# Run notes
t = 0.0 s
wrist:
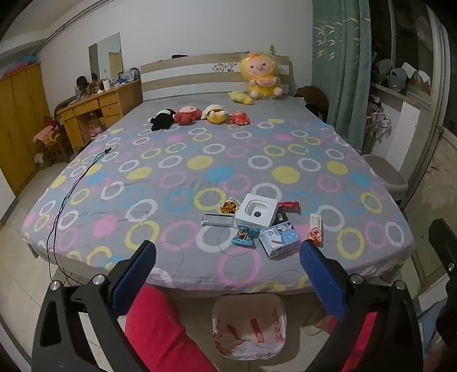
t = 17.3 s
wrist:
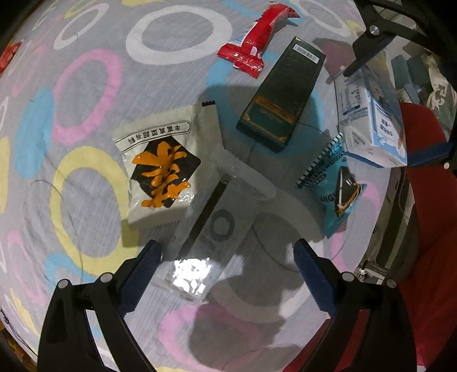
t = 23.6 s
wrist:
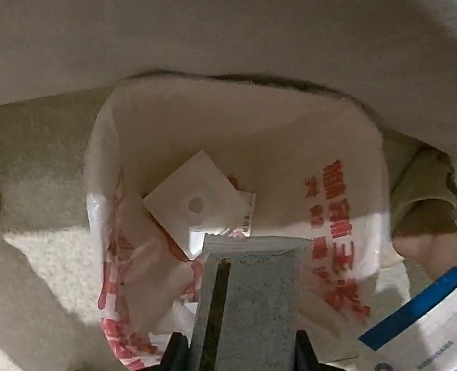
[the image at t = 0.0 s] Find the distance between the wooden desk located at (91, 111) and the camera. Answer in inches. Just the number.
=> 62
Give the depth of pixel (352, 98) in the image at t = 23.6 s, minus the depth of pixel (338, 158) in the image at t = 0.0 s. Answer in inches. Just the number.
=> -20
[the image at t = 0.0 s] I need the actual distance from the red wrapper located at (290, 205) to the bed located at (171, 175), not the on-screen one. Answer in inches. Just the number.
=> 18
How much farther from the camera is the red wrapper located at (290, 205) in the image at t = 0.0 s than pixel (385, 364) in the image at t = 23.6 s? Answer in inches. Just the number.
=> 16
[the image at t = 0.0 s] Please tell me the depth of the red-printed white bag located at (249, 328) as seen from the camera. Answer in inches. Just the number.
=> 23
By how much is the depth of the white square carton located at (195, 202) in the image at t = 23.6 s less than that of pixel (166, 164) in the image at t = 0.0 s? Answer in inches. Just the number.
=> 13
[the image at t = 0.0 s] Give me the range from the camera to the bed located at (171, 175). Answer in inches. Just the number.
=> 27
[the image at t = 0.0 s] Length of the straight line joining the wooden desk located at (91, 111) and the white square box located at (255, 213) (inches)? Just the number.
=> 89
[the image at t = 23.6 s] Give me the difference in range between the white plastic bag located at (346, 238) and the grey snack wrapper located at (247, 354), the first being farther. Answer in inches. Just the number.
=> 8
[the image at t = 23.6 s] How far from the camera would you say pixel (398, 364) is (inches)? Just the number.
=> 4
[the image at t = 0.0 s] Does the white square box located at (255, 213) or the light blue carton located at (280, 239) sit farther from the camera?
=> white square box
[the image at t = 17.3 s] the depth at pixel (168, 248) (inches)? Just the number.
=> 4
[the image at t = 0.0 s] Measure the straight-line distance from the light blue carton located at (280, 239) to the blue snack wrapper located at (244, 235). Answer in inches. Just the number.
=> 3
